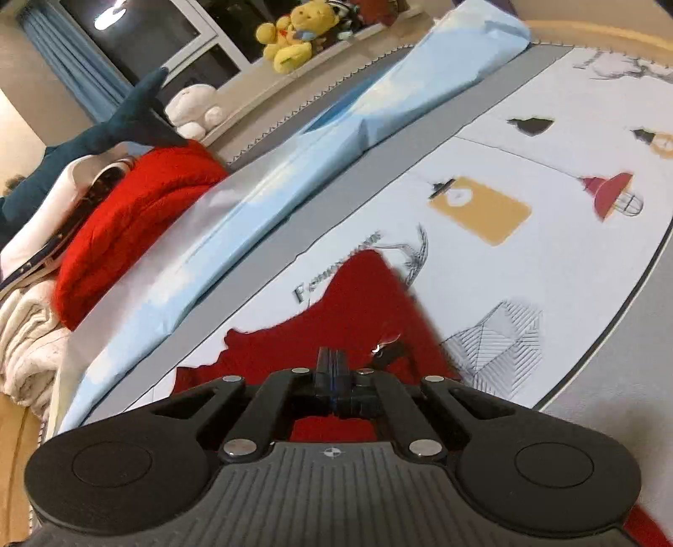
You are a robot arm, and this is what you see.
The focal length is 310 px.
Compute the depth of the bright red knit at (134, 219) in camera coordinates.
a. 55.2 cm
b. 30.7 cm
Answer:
a.
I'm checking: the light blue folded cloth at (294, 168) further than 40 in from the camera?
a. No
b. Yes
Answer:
a.
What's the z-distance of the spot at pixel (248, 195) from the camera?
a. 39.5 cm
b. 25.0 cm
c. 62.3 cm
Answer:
c.
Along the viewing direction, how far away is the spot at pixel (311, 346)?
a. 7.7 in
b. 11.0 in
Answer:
b.
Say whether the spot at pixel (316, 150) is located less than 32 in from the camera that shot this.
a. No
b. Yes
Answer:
b.
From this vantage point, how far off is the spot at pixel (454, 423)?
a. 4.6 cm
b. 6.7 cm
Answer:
b.
